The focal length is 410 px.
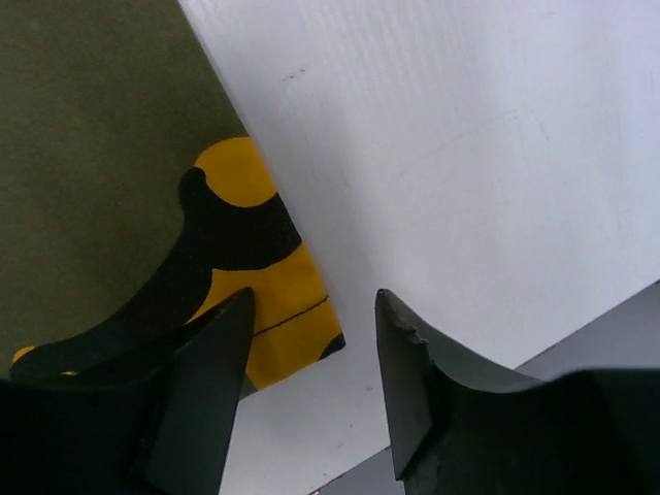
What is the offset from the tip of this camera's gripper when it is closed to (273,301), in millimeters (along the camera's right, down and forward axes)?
(-15, 1, 0)

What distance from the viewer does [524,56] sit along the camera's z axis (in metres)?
0.141

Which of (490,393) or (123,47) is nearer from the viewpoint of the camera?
(490,393)

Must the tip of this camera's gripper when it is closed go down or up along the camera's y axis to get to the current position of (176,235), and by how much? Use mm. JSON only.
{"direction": "up", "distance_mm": 22}

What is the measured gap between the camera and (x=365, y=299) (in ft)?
0.536

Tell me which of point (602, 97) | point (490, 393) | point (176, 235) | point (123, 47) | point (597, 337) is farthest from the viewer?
point (597, 337)

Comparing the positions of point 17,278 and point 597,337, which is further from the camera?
point 597,337

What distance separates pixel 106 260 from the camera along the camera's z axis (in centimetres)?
12.6

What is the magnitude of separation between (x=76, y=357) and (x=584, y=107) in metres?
0.207

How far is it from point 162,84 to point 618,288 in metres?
0.223

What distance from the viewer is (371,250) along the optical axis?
15.5 cm

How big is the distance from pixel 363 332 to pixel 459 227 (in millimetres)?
58

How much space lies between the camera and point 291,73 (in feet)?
0.405

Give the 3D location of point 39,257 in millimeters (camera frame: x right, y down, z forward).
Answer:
(-88, 1, 121)

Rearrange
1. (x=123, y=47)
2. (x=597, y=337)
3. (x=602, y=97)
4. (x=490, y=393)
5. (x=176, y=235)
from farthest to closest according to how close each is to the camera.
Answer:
(x=597, y=337) > (x=602, y=97) > (x=176, y=235) > (x=123, y=47) > (x=490, y=393)

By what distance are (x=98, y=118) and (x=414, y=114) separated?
9.8 cm

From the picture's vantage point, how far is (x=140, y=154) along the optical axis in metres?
0.120

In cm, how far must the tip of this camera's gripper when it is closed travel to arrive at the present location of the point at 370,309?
2.9

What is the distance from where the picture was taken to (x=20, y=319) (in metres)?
0.127

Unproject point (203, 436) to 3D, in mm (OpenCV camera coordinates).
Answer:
(-28, 41, 89)

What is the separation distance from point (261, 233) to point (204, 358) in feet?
0.186

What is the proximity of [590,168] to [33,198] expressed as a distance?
0.668ft

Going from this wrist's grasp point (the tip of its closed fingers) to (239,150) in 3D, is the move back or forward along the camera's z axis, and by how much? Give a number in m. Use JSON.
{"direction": "back", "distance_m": 0.023}

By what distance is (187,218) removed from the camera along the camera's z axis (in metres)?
0.129

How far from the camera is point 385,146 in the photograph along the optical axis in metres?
0.141

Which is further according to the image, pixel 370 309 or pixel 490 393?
pixel 370 309

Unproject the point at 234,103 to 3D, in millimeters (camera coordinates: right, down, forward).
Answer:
(-29, -46, 122)
